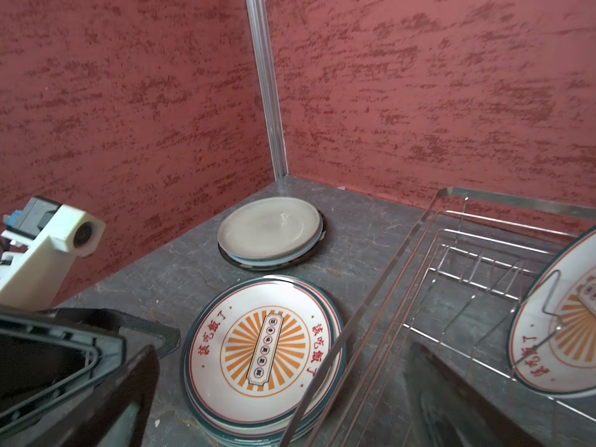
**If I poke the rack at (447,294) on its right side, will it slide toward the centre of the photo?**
yes

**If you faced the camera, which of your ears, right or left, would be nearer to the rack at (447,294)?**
left

